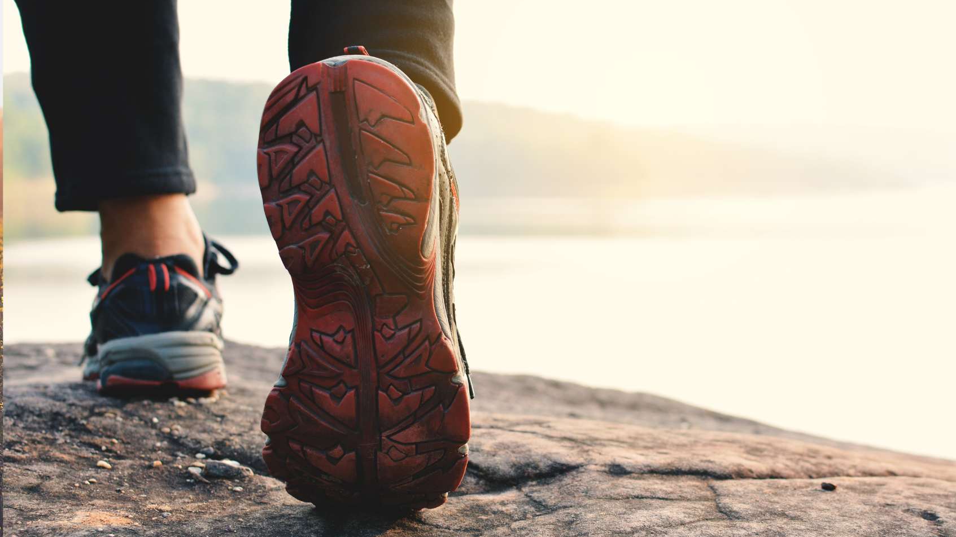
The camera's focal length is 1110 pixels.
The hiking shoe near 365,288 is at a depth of 56.3 centimeters.
